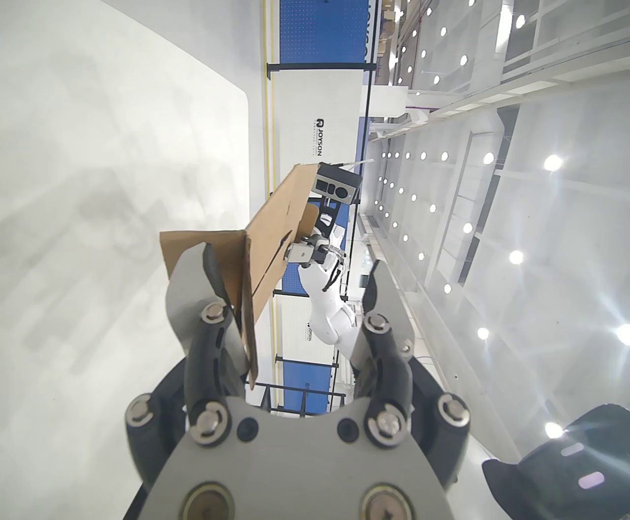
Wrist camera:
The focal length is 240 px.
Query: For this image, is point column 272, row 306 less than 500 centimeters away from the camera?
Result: yes
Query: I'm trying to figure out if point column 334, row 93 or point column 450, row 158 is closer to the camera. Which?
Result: point column 334, row 93
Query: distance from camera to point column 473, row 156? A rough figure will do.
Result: roughly 432 centimeters
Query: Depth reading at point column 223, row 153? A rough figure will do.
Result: roughly 50 centimeters
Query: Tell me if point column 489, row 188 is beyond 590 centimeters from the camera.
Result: no
